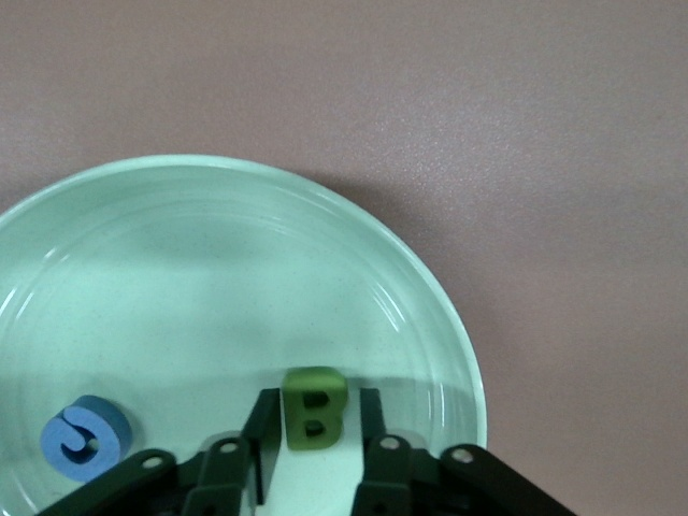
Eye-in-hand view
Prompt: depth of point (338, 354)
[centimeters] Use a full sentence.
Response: The depth of point (338, 354) is 15.9 cm.

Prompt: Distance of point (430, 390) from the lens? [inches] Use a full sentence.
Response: The z-distance from the camera to point (430, 390) is 6.1 in.

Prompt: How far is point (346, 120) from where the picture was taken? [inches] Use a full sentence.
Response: Relative to the camera, point (346, 120) sits at a depth of 5.9 in.

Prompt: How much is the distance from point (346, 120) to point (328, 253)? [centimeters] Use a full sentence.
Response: The segment joining point (346, 120) and point (328, 253) has a length of 4.8 cm.

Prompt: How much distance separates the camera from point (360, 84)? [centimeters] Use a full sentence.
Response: Seen from the camera, point (360, 84) lies at a depth of 14.7 cm.

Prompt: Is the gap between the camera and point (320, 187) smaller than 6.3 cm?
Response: No.

